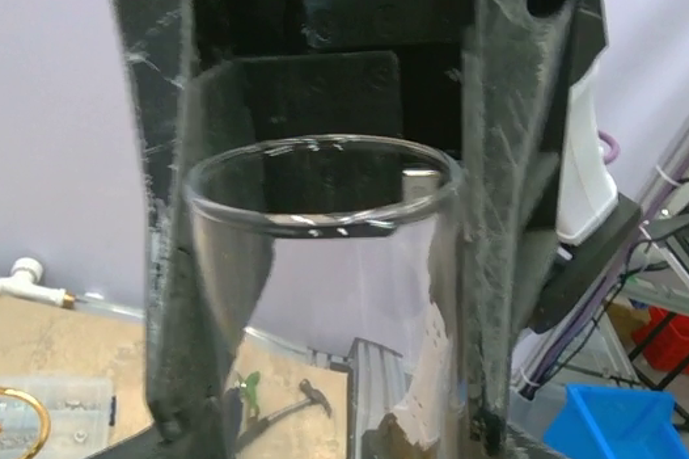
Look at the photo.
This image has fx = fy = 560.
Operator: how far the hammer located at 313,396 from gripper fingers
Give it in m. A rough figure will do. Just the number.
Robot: 0.06
